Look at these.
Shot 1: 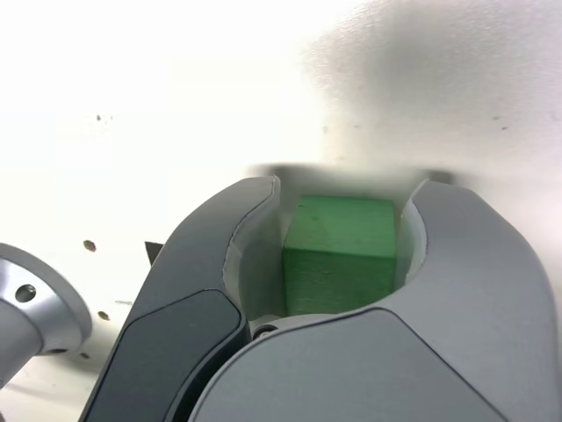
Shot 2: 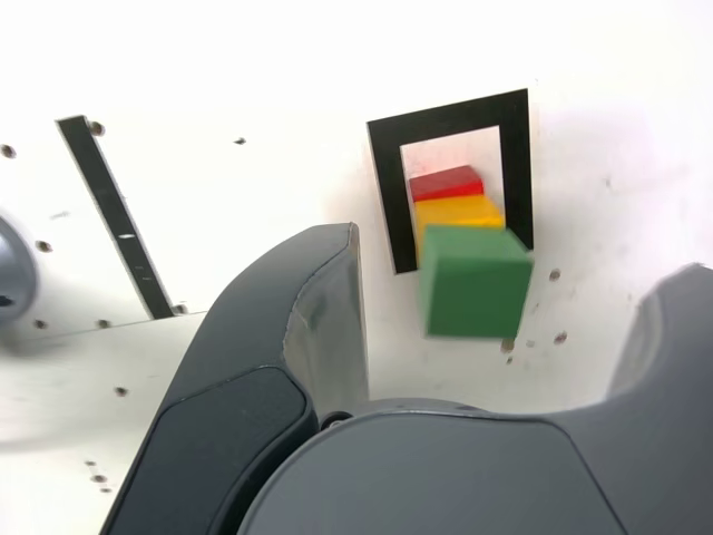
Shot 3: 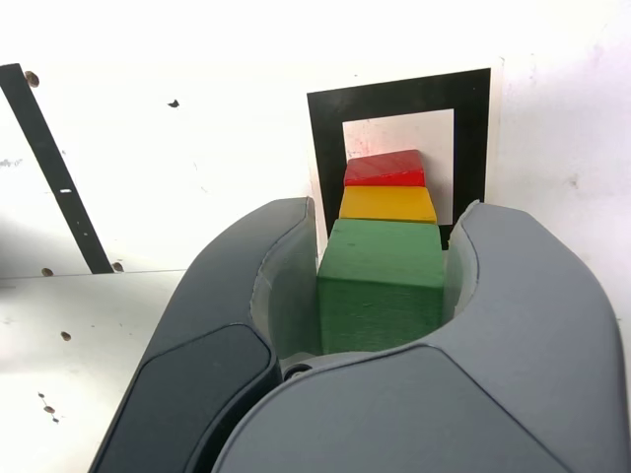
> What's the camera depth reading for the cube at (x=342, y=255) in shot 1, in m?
0.118 m.
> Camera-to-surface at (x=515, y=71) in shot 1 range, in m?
0.113 m.
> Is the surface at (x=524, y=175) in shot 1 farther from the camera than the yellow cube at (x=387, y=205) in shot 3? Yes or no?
No.
